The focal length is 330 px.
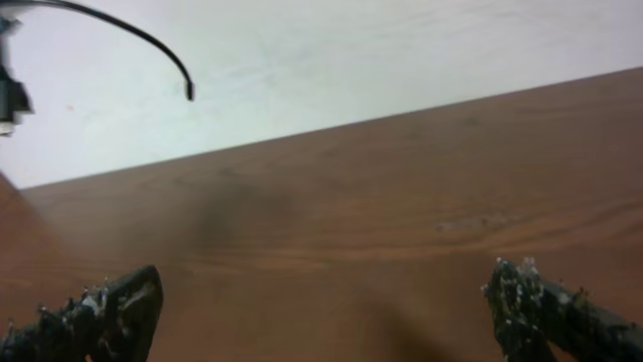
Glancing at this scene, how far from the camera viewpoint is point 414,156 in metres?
0.464

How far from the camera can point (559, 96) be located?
0.493 meters

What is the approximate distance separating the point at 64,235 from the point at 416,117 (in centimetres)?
65.0

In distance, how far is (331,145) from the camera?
57.1cm

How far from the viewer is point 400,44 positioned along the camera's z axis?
0.535 metres

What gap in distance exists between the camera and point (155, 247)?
452mm

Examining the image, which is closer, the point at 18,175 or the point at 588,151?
the point at 588,151

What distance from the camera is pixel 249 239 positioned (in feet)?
1.347

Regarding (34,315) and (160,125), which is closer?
(34,315)

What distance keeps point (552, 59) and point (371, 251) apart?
44.7cm

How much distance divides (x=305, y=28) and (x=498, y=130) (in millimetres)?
342

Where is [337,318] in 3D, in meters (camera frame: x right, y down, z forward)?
(0.016, 0.121, 0.282)

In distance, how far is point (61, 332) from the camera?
6.2 centimetres

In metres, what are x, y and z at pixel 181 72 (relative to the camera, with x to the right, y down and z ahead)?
(-0.263, -0.204, 0.621)

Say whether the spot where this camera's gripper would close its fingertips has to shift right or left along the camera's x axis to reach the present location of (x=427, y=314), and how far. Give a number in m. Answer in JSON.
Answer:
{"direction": "right", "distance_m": 0.088}

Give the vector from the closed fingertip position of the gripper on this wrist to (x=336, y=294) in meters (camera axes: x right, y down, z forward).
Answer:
(0.016, 0.072, 0.209)

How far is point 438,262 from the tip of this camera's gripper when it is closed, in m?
0.238

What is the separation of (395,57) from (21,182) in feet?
3.290

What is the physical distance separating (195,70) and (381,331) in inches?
21.99

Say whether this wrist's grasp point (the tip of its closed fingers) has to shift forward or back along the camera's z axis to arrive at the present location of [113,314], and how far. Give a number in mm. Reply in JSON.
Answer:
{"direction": "back", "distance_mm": 22}

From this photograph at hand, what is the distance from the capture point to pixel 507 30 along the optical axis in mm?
500

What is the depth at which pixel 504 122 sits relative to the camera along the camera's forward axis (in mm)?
474

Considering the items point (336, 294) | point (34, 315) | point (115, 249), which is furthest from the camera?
point (115, 249)

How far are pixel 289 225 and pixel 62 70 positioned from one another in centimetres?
61.7

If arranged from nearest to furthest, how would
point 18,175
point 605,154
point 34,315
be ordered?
point 605,154 → point 34,315 → point 18,175

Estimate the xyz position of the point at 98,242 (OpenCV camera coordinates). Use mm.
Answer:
(-347, 100, 511)

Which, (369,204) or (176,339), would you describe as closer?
(176,339)
